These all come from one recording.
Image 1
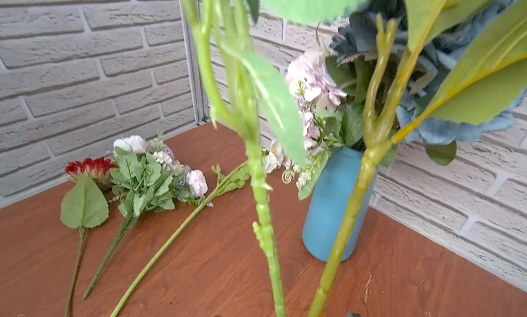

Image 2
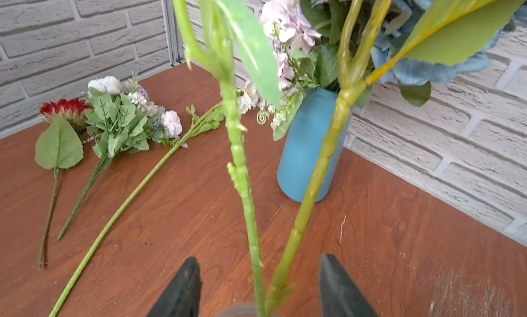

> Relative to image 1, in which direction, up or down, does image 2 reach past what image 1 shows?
Down.
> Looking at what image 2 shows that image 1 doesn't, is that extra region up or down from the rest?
Down.
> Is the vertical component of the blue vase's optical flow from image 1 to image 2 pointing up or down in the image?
Up.
